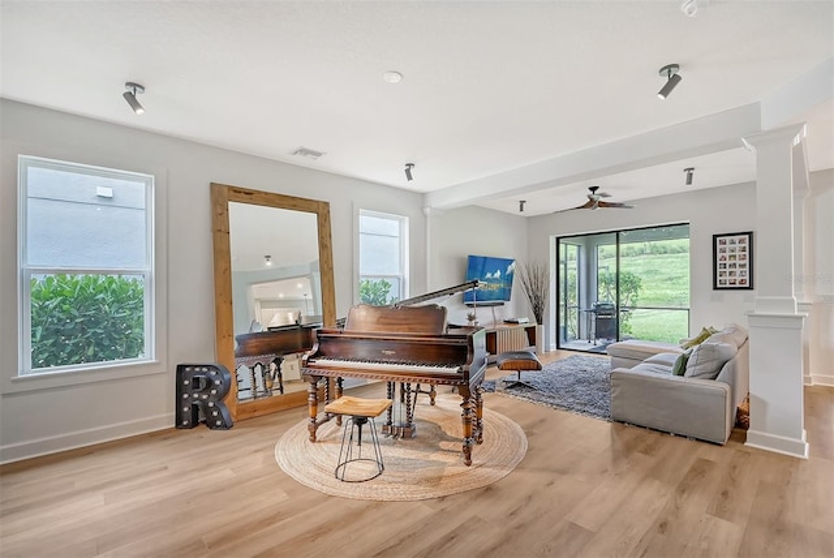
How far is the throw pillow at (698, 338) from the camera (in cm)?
436.7
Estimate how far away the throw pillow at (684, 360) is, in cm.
361.4
